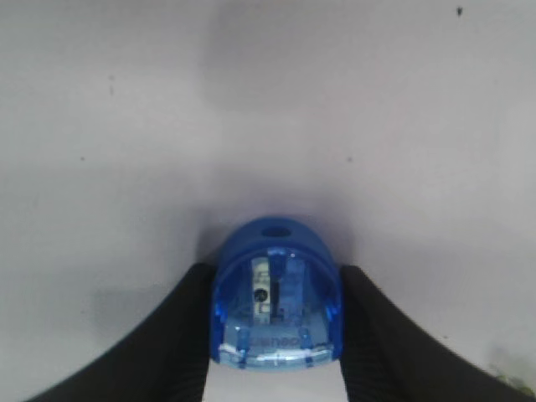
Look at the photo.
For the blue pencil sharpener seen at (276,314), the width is 0.033 metres.
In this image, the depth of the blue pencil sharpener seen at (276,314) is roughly 0.107 metres.
